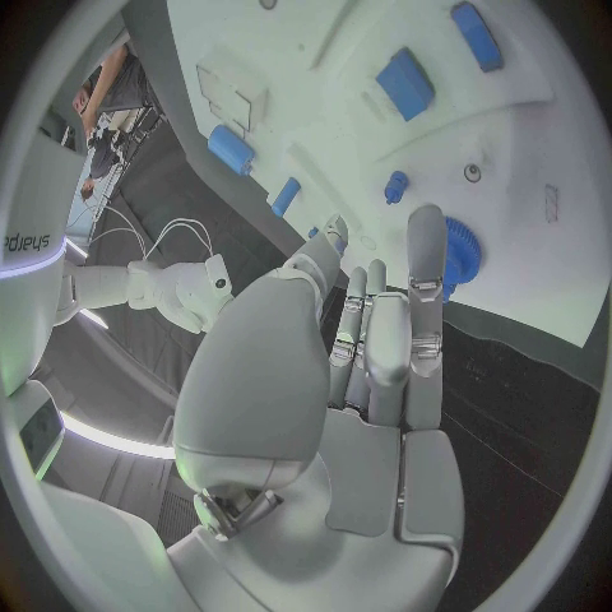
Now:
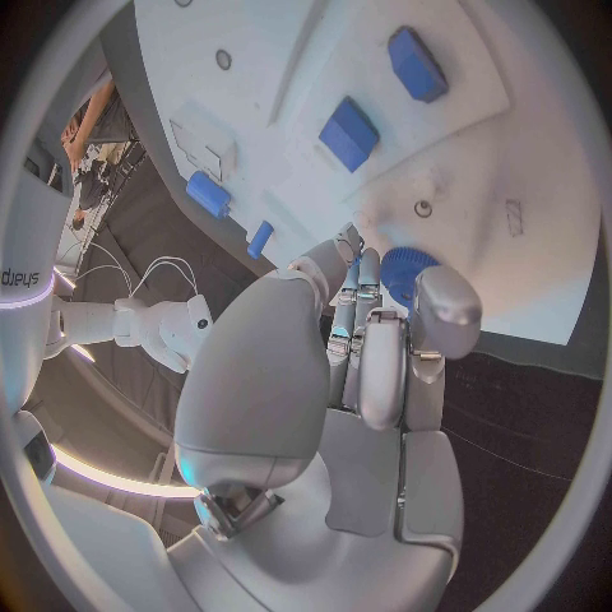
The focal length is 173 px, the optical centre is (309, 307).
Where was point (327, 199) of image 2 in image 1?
[366, 155]
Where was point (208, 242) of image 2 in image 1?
[223, 208]
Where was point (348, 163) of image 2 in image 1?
[404, 111]
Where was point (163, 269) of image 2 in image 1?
[178, 231]
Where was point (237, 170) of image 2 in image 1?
[266, 121]
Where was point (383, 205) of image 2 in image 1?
[426, 167]
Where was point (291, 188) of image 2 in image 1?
[326, 140]
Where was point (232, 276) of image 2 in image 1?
[247, 242]
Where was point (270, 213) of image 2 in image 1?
[299, 169]
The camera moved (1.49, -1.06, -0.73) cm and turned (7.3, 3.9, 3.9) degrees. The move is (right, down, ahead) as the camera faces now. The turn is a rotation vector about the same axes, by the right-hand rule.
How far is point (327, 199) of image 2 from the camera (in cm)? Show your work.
Match in image 1: (366, 155)
Lens distortion: too large to triangulate
Depth ≈ 12.7 cm
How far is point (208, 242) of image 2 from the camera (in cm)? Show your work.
Match in image 1: (223, 208)
Lens distortion: too large to triangulate
Depth ≈ 115.5 cm
